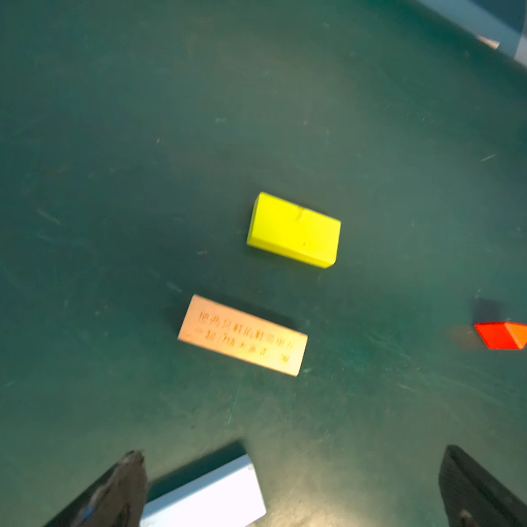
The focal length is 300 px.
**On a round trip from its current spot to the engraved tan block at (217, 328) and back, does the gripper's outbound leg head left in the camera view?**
yes

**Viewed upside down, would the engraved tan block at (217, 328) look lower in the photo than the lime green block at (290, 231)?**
no

